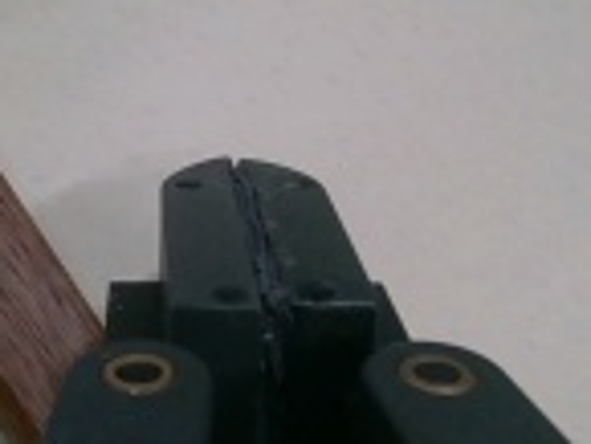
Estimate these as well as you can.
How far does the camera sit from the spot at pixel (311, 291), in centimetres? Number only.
8.1
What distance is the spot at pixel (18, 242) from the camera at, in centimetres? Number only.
9.6
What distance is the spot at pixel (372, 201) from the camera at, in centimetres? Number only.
13.0
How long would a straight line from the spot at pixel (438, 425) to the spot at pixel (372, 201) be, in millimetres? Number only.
65
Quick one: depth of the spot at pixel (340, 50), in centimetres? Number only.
14.1
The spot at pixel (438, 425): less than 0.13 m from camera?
Yes.
